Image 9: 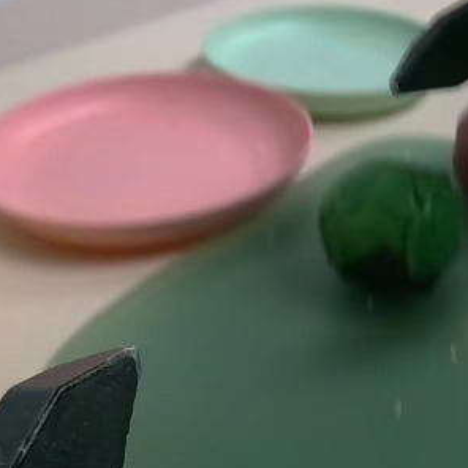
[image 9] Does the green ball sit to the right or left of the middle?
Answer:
right
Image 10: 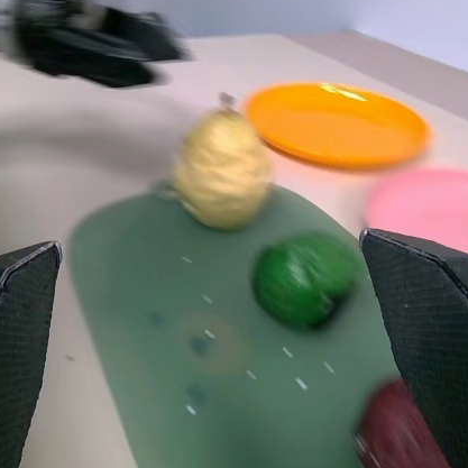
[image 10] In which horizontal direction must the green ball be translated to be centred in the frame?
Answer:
left
